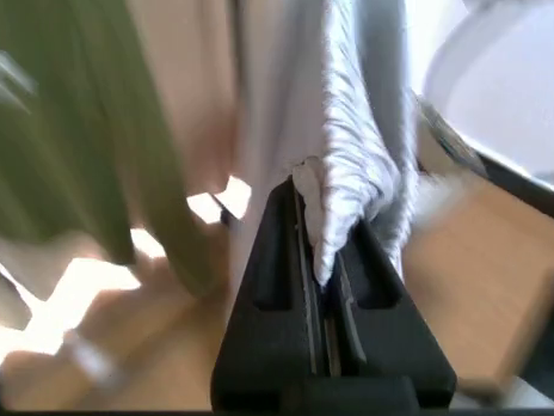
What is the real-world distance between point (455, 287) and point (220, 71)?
90.1 cm

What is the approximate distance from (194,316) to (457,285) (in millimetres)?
776

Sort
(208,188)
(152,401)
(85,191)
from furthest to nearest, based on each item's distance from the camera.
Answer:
(208,188) > (152,401) > (85,191)

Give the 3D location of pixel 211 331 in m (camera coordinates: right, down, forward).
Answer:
(-0.170, 0.322, 1.012)

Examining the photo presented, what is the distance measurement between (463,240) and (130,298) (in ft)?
3.403

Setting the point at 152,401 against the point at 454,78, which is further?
the point at 454,78

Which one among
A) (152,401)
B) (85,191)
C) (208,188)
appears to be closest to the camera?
(85,191)

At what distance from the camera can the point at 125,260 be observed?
0.694m

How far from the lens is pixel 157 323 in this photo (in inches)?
39.96

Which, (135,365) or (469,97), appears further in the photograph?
(469,97)

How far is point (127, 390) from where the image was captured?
908 millimetres

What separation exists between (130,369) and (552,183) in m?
1.466

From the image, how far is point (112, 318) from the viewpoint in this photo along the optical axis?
101.4cm

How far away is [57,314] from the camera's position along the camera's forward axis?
1.011 metres

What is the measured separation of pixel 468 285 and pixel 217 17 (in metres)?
1.006

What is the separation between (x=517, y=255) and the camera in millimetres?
1234

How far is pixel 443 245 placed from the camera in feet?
4.070

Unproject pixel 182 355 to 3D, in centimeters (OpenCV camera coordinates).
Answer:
(-23.7, 36.8, 96.7)

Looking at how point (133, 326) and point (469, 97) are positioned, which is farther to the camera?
point (469, 97)

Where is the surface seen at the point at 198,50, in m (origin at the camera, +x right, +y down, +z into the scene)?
(-0.169, -0.340, 0.839)

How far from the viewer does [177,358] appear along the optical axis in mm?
962

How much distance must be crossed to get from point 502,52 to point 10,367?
5.390 ft

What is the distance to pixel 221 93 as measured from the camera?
3.121 feet
